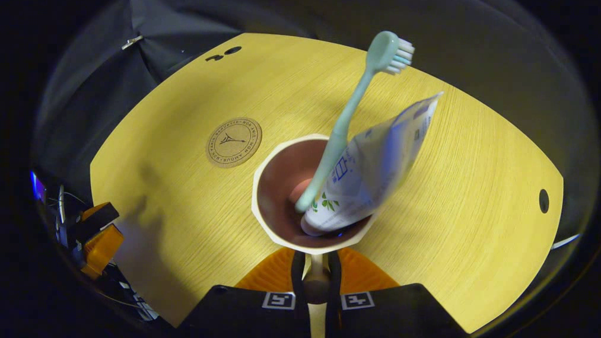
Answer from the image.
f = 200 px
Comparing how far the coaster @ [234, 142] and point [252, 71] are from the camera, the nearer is the coaster @ [234, 142].
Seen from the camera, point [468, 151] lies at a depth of 20.8 centimeters.
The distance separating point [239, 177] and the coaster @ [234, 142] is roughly 6.8 centimeters.
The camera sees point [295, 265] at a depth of 10.1 centimeters.
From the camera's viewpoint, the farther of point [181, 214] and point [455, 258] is point [181, 214].
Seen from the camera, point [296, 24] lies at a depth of 38.4 centimeters.
